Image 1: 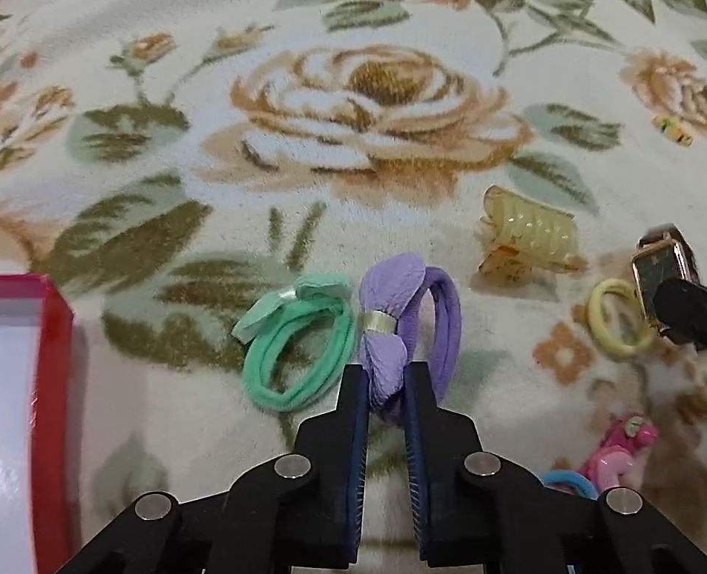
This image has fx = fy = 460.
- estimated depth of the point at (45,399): 11.7 cm
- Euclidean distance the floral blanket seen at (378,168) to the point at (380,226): 3.1 cm
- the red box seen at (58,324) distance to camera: 13.3 cm
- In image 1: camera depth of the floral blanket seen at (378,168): 19.7 cm
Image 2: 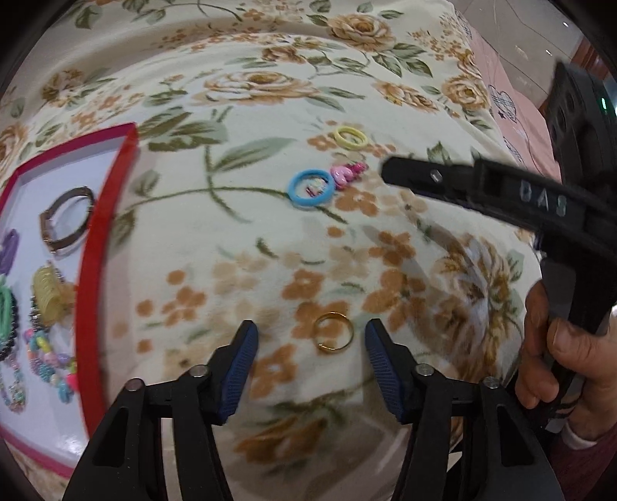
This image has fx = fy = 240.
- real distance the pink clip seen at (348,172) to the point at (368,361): 14.8 cm
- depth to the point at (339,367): 12.0 cm
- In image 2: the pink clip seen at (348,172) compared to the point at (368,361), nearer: the point at (368,361)
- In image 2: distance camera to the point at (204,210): 15.6 cm
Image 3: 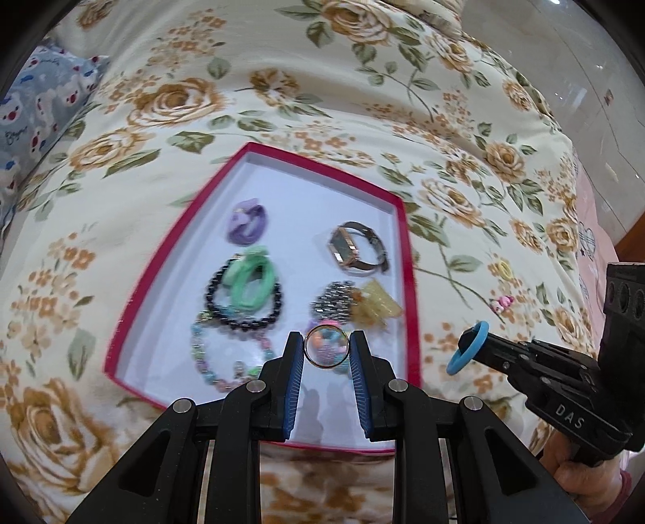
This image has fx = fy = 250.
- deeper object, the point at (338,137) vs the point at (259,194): the point at (338,137)
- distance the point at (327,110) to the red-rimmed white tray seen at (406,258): 38.5 cm
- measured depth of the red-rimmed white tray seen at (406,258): 25.2 cm
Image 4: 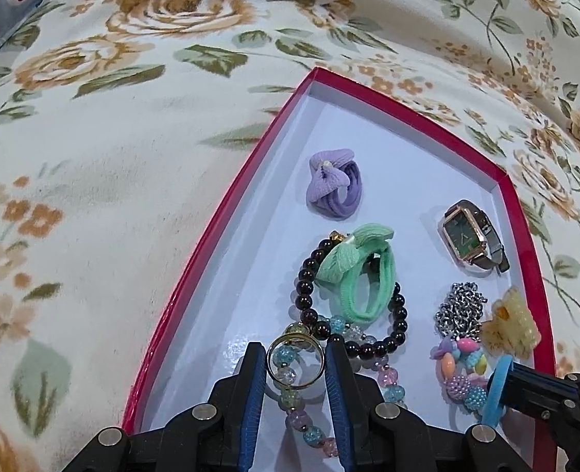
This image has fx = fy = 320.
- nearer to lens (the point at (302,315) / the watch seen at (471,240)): the point at (302,315)
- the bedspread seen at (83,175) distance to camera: 17.9 cm
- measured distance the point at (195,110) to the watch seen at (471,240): 23.0 cm
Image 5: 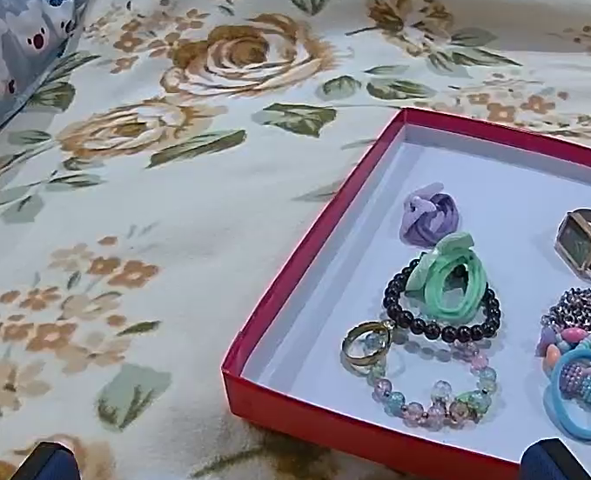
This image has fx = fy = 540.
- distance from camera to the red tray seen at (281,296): 25.5 cm
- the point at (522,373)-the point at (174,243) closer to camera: the point at (522,373)
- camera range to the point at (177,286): 32.7 cm
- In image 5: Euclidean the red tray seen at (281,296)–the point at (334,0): 44.5 cm
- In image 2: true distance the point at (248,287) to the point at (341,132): 19.4 cm
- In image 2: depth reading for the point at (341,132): 22.8 cm
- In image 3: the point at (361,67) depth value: 38.3 cm
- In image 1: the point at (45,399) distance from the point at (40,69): 21.0 cm
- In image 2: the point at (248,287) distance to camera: 13.6 cm
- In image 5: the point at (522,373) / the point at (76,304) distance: 26.9 cm
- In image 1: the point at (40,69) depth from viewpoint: 20.6 cm
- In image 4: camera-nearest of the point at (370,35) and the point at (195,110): the point at (195,110)
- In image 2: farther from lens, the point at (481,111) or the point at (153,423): the point at (481,111)
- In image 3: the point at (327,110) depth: 43.6 cm
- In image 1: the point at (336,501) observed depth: 7.9 cm
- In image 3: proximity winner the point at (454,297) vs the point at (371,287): the point at (371,287)
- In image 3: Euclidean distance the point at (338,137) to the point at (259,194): 22.7 cm
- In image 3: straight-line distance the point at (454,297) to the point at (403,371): 13.4 cm
